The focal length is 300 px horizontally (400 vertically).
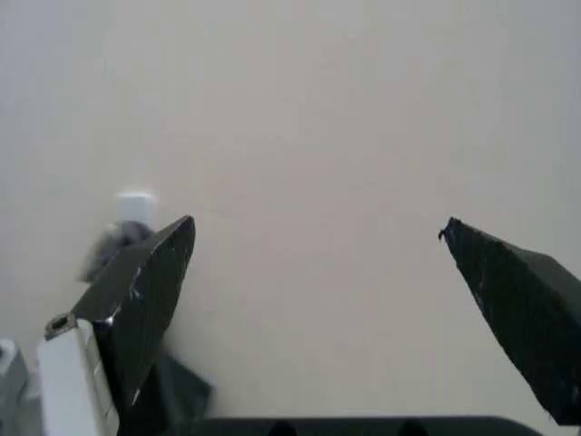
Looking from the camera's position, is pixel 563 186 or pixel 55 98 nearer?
pixel 563 186

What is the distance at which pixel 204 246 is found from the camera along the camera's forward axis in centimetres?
34.8

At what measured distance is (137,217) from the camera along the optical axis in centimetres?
36.3

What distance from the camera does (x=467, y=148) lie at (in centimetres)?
28.6

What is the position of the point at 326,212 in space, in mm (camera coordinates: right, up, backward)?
(41, 7, -317)

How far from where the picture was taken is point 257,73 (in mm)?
330

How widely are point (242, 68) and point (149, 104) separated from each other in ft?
0.407

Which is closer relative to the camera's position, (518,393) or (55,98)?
(518,393)

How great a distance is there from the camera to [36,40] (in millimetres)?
392

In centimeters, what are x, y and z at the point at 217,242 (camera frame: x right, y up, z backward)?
(-8.3, -1.9, -34.4)

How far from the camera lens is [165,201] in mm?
357

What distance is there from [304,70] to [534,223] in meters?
0.252

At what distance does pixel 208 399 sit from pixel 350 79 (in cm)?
31.3

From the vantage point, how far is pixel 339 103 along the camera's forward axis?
31.1cm

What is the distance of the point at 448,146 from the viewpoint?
290 mm

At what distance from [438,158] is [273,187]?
0.171m

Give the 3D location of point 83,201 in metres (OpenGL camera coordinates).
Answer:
(-0.268, 0.019, -0.382)

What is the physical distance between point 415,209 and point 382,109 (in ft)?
0.274

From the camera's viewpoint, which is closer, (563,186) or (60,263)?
(563,186)

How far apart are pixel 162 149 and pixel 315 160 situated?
18.7cm

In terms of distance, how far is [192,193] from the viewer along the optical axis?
35.0 cm
